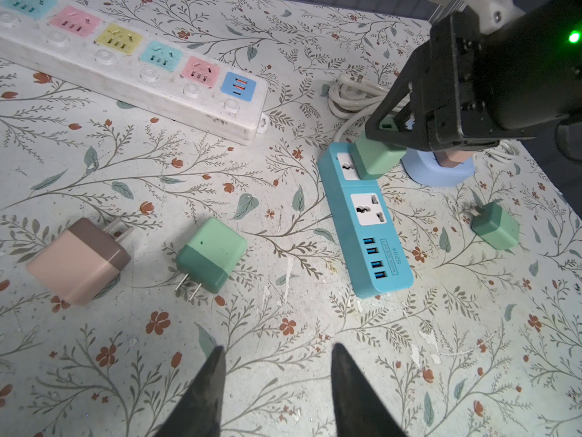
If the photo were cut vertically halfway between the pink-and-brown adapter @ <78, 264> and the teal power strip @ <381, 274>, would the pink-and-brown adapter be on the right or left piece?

left

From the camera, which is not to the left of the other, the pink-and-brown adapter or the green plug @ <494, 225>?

the green plug

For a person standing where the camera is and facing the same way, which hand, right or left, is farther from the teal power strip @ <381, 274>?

left

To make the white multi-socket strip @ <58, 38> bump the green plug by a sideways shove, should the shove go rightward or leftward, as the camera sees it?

rightward

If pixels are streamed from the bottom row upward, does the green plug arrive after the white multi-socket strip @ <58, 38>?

no

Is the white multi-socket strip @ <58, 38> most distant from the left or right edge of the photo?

right

